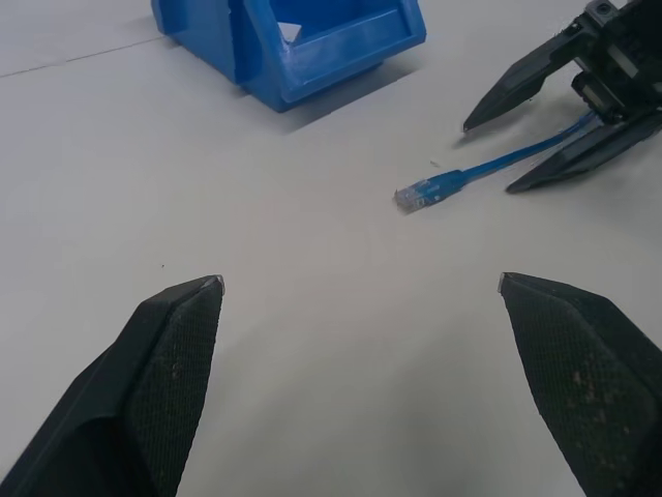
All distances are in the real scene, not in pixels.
A straight line from pixel <575, 315> to pixel <194, 431> would be 7.5 cm long.
Between pixel <560, 439> and pixel <268, 63>, the one more in the foreground is pixel <560, 439>.
From the camera's viewpoint, the farther of pixel <598, 427> and pixel <368, 55> is pixel <368, 55>.
Pixel <589, 417> and pixel <560, 439> are 1.1 cm apart.
Pixel <575, 315> appears at a camera distance of 7.2 cm.
From the lens, pixel <194, 431> is about 8.0 cm away.
The image puts pixel <589, 417> at a depth of 6.8 cm.
